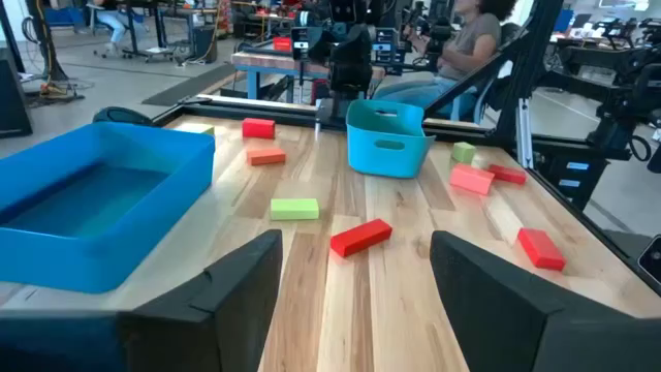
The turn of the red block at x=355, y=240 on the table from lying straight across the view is 36 deg.
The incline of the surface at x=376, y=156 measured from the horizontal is 82 deg.
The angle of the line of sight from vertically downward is 62 deg.
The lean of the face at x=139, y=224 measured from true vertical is 8 deg.
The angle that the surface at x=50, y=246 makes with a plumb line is 7 deg.
